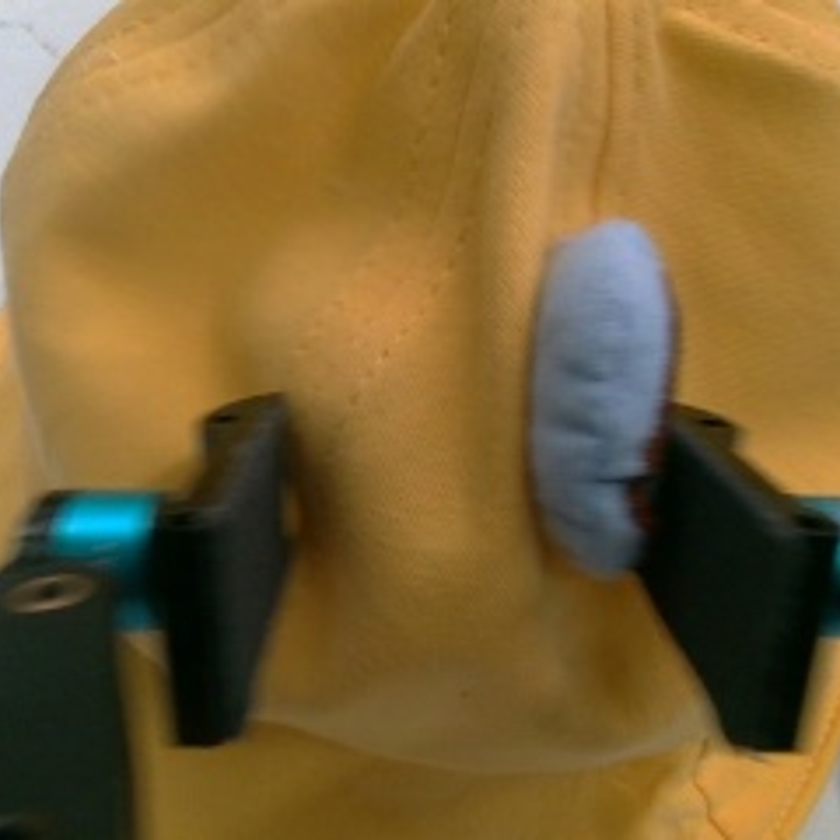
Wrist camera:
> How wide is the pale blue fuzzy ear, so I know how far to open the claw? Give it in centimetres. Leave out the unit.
1.4
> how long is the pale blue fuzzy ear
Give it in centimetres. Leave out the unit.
3.9
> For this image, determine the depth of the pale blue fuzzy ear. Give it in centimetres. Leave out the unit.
8.0
